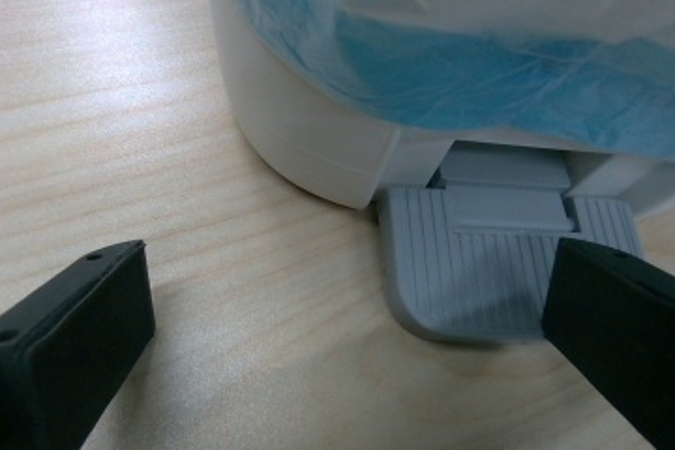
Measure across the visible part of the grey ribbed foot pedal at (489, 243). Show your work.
Actual span ~ 6.2 cm
Edge pixels: (381, 243), (638, 243)
Span in the image = 638 - 381 = 257 px
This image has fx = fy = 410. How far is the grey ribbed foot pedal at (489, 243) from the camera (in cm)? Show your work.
Depth = focal length * actual span / span in the image = 410 * 6.2 / 257 = 9.9 cm
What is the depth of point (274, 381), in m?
0.097
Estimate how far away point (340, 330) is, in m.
0.105
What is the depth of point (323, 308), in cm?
10.8
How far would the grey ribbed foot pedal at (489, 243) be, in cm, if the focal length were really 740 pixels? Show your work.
Depth = focal length * actual span / span in the image = 740 * 6.2 / 257 = 17.9 cm
